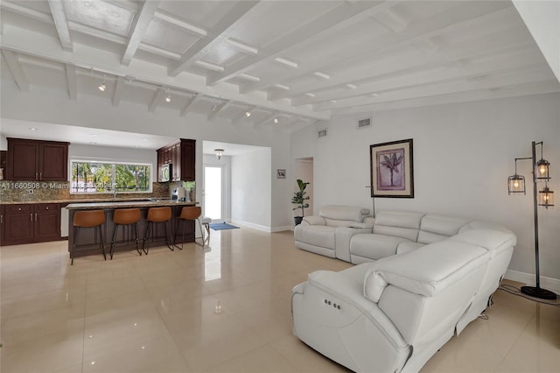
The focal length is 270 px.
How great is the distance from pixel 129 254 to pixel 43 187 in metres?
3.34

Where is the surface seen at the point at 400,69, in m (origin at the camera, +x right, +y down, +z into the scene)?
(1.64, -1.60, 3.65)

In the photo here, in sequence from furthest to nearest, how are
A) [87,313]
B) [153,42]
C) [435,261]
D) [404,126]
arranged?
[404,126]
[153,42]
[87,313]
[435,261]

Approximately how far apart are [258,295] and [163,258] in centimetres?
246

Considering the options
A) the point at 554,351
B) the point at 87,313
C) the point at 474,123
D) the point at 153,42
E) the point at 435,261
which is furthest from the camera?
the point at 474,123

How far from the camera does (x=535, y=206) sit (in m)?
3.46

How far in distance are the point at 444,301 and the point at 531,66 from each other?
334 cm

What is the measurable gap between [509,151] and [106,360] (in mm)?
5465

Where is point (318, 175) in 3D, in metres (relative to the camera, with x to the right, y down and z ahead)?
(0.99, -0.28, 6.96)

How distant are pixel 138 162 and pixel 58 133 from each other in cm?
223

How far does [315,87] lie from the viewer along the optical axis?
4.61m

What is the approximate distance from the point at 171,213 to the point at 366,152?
14.4 feet

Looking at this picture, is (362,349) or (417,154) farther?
(417,154)

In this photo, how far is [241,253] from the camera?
534 centimetres

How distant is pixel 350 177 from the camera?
6156 millimetres

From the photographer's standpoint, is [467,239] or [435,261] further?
[467,239]

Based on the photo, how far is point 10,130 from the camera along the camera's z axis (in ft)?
17.2

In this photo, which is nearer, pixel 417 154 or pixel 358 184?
pixel 417 154

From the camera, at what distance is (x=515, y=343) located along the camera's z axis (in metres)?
2.34

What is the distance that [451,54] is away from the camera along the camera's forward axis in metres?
3.24

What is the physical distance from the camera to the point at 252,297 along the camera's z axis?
325cm

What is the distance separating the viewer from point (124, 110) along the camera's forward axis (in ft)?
17.8

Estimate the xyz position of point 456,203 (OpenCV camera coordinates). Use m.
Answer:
(2.98, 0.29, 4.51)
